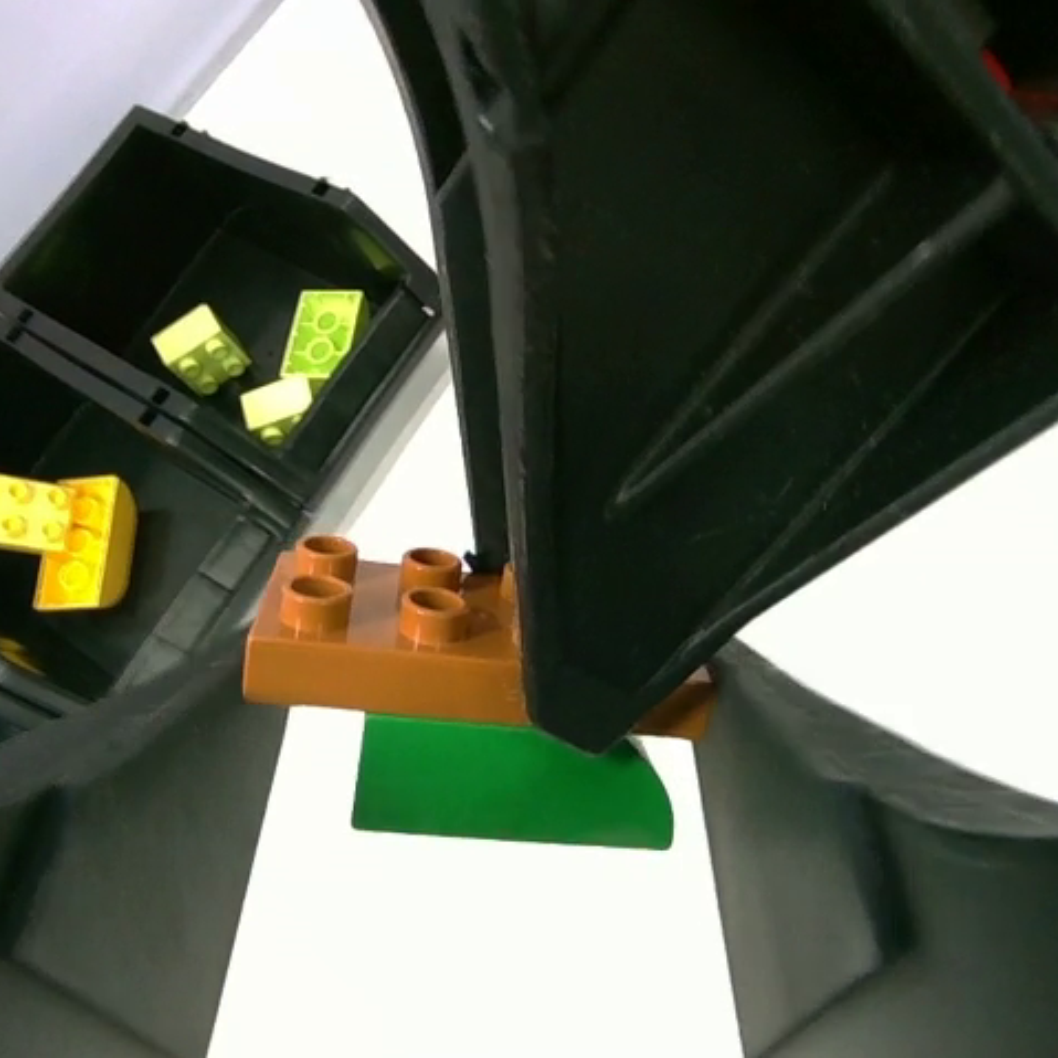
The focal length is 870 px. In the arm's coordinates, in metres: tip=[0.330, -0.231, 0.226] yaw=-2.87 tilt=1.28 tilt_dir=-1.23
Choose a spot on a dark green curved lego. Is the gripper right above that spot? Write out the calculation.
Dark green curved lego: at (504, 783)
Spot straight below the gripper: (483, 639)
Gap right in the image: about 0.009 m
Gap up in the image: about -0.026 m
Image right, in the arm's axes = (cos(yaw), sin(yaw)) = (cos(-2.87), sin(-2.87)) = (-0.963, -0.268)
Image up, in the arm's axes = (-sin(yaw), cos(yaw)) = (0.268, -0.963)
Move = gap right * image right + gap up * image up = 0.009 * (-0.963, -0.268) + (-0.026) * (0.268, -0.963) = (-0.016, 0.023) m
Target = tip + move = (0.330, -0.231) + (-0.016, 0.023) = (0.314, -0.208) m
Distance to move = sqrt((-0.016)^2 + 0.023^2) = 0.028 m
Lined up (within 0.02 m)? 0.028 >= 0.02, so no
